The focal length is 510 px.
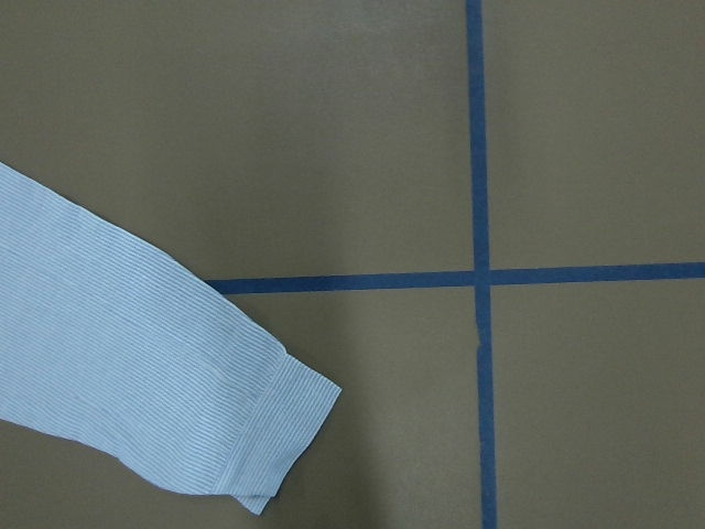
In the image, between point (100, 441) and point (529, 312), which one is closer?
point (529, 312)

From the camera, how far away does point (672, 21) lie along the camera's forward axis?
0.311m

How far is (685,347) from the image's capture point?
1.055ft

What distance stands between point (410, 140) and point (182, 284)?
0.178m

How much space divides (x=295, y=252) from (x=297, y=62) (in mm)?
123

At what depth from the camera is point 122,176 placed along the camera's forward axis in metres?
0.342

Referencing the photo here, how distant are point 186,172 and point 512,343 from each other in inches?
9.50

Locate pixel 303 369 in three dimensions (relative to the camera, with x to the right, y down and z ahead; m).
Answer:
(-0.033, 0.071, 0.337)

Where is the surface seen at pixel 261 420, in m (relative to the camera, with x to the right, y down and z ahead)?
(-0.061, 0.105, 0.338)

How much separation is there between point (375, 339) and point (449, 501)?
4.67 inches

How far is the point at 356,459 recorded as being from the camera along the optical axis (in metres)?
0.341

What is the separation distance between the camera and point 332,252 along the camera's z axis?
1.096 feet

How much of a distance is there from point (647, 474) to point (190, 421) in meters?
0.301

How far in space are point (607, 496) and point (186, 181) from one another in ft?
1.130

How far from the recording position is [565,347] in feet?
1.072

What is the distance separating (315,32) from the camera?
0.328 m

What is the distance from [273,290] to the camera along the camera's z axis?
33.9 cm

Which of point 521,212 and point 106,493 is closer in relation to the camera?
point 521,212

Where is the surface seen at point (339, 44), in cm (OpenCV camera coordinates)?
(-0.9, -14.0, 32.7)

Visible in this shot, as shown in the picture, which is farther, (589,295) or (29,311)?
(29,311)

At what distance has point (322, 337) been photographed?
1.111ft
